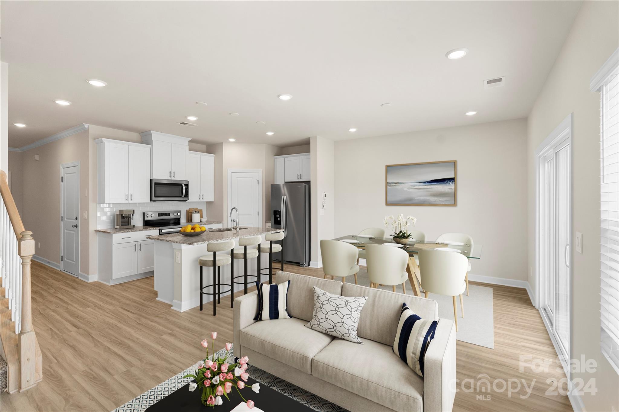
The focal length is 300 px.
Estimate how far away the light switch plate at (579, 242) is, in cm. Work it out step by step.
Endpoints: (579, 232), (579, 252)
True size ≈ 14.0 cm
Size in the image = 252 - 232 = 20 px
Depth = focal length × true size / size in the image = 300 × 14.0 / 20 = 210.0 cm
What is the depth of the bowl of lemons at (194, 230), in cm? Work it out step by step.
Endpoints: (179, 231), (206, 229)
True size ≈ 37.5 cm
Size in the image = √((206 - 179)² + (231 - 229)²) = 27 px
Depth = focal length × true size / size in the image = 300 × 37.5 / 27 = 416.7 cm
